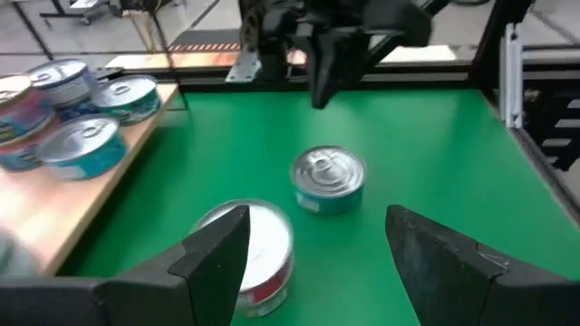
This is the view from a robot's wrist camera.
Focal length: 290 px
1. The gripper needs to line up with the bluish-sided tin @ x=329, y=171; what side-to-side move does that take? No need to be exact. Say it as you would aloud.
One inch to the right.
2. Does the end effector have to travel left to line up with the silvery lid @ x=128, y=89? True or false?
True.
3. How far forward is the blue-and-red-labelled tin @ x=27, y=110, measured from the fingertips along where the gripper points? No need to be exact. Say it as you would aloud.
Nine inches.
4. Determine the left-right offset of the blue-and-red-labelled tin @ x=27, y=110 from the fingertips. No need to be exact. Say it as you would aloud.
Twelve inches to the left.
